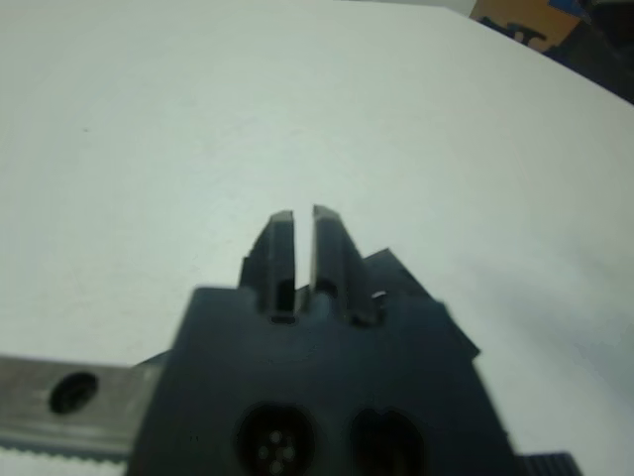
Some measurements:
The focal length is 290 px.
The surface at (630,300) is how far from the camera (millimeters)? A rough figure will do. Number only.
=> 162
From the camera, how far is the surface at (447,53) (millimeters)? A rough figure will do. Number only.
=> 361
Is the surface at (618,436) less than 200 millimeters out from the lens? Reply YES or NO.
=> YES.
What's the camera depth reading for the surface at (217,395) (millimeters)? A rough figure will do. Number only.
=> 42
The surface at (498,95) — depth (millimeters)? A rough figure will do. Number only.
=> 308
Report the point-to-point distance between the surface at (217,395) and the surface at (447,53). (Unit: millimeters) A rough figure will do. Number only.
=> 451
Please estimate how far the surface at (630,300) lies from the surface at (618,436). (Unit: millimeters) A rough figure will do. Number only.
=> 91
